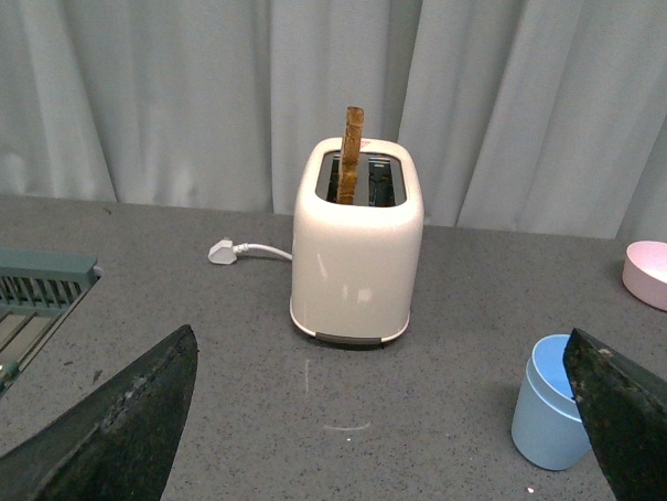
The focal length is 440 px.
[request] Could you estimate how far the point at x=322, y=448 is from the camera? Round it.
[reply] 15 in
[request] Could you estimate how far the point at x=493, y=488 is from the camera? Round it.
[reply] 14 in
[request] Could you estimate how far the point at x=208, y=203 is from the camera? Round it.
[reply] 30 in
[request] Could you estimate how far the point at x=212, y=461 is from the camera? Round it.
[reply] 15 in
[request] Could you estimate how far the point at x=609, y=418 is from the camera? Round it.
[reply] 3 in
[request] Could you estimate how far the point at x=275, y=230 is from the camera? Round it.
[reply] 28 in
